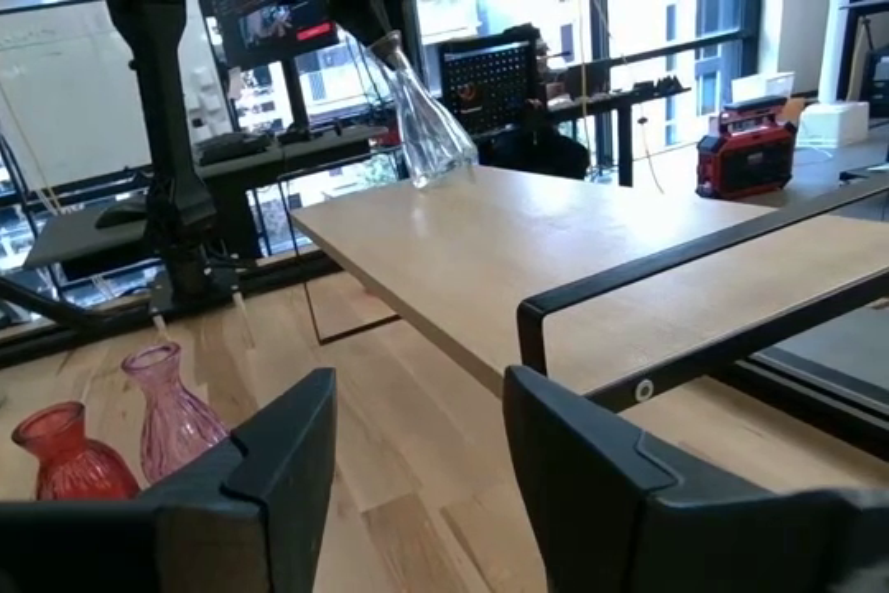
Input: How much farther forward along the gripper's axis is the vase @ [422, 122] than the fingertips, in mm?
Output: The vase @ [422, 122] is 394mm ahead.
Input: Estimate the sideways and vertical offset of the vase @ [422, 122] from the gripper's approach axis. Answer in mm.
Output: Move the gripper 32mm to the right and 35mm up.
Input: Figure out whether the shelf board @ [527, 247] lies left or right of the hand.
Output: Right for the shelf board @ [527, 247].
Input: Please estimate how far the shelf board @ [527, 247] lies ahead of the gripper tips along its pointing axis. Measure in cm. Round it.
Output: Approx. 19cm.
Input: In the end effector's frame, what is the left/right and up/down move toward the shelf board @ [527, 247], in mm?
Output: It's 74mm to the right and 21mm down.
